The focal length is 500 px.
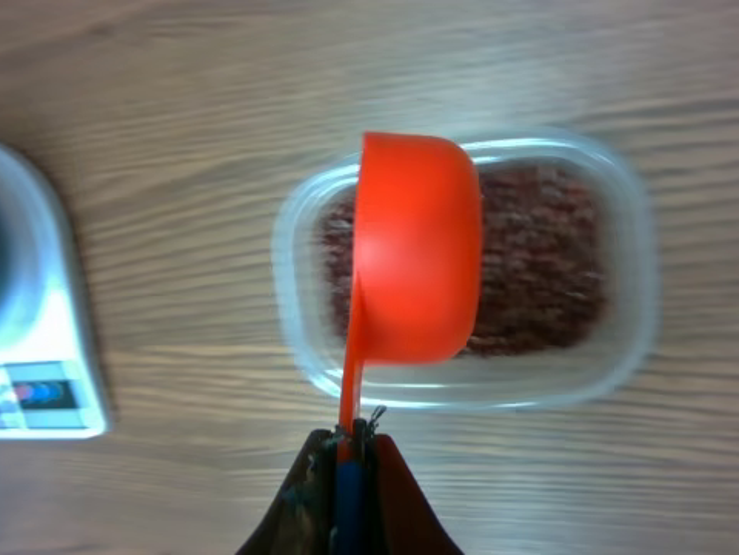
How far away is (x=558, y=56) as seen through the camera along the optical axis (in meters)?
0.254

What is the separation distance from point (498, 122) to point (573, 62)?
0.046 meters

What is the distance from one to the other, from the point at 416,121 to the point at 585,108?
0.287ft

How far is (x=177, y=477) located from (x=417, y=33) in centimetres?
33.6

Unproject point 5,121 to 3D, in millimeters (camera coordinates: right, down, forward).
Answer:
(-257, -110, 346)

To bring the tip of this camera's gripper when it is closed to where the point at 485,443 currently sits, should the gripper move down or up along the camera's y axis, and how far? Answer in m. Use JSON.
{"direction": "down", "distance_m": 0.065}

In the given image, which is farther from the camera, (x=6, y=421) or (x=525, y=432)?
(x=6, y=421)

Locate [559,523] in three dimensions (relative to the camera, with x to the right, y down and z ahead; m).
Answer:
(0.113, 0.146, 0.297)

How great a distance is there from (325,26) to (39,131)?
217 mm

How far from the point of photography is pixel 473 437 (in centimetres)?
30.1

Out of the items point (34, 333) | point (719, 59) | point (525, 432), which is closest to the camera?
point (719, 59)

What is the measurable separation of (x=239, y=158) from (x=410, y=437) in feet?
0.664

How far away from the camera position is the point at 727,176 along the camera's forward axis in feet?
0.804

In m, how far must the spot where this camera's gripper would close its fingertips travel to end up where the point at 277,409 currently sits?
0.249

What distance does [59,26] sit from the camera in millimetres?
323

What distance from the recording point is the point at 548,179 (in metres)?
0.229

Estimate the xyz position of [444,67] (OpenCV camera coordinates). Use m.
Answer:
(0.040, -0.113, 0.269)

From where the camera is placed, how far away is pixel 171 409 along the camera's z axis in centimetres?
35.3

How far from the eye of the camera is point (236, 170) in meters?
0.309

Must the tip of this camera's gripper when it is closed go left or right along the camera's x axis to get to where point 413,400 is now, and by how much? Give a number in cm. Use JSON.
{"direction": "right", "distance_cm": 2.1}

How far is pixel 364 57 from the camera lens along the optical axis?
278 millimetres

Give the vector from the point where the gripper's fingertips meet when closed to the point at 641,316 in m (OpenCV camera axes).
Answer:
(0.110, -0.019, 0.104)

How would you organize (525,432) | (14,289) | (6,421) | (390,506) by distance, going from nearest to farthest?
(390,506)
(525,432)
(14,289)
(6,421)

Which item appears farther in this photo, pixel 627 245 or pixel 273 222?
pixel 273 222

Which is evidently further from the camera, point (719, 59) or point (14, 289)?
point (14, 289)

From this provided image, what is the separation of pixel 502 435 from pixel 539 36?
221mm

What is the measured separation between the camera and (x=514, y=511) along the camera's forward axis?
0.302 m
